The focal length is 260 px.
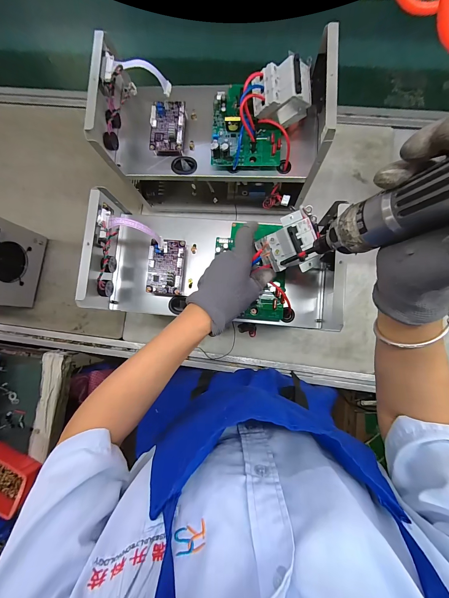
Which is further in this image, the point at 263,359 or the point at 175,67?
the point at 175,67

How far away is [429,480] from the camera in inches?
9.17

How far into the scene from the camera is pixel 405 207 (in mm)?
180

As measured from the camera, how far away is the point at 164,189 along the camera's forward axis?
661mm

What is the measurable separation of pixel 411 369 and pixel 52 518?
343 mm

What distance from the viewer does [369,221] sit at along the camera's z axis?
20.5 cm

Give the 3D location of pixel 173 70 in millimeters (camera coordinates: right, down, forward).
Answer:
(-149, -671, 763)

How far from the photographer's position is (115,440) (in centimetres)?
30.2

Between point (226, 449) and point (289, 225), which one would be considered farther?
point (289, 225)

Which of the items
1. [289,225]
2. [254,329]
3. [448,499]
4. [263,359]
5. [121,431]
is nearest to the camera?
[448,499]

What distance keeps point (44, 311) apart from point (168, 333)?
522 mm

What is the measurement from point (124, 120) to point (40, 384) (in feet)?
2.017

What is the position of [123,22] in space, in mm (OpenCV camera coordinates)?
(-308, -845, 794)

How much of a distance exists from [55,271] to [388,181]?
73.8 cm

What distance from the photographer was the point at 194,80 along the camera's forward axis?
2.617 feet

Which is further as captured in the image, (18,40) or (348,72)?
(18,40)

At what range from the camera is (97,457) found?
25.9 centimetres

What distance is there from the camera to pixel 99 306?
43.1 cm

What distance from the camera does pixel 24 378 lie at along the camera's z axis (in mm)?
627

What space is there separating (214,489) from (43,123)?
957 mm

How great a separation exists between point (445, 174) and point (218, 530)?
0.275 meters

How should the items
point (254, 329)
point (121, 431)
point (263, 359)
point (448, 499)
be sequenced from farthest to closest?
point (263, 359) > point (254, 329) > point (121, 431) > point (448, 499)

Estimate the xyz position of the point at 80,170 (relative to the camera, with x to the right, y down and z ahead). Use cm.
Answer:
(-39.6, -35.5, 71.4)
